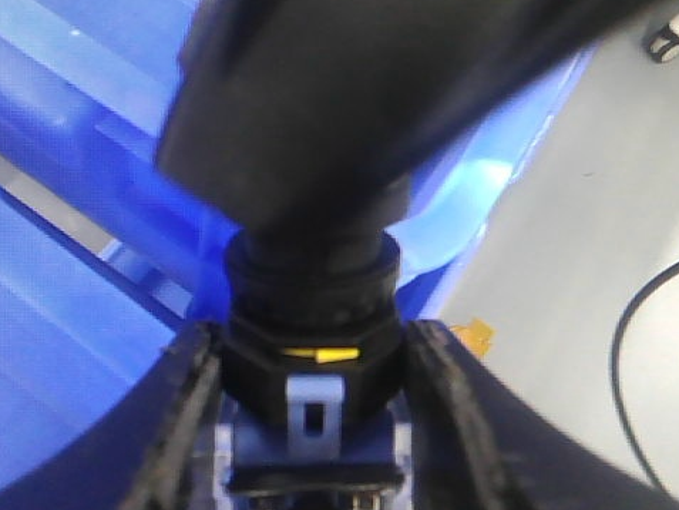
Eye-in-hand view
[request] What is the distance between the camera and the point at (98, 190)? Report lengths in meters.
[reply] 0.278 meters from the camera.
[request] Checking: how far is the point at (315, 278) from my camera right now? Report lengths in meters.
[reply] Somewhere near 0.101 meters.
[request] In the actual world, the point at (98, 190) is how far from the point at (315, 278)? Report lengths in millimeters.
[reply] My estimate is 202 millimeters.
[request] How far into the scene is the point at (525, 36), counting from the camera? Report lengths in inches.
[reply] It's roughly 2.8 inches from the lens.
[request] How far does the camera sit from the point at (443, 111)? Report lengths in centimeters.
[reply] It's 8.0 centimeters away.
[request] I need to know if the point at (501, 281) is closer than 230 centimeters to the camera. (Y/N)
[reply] Y
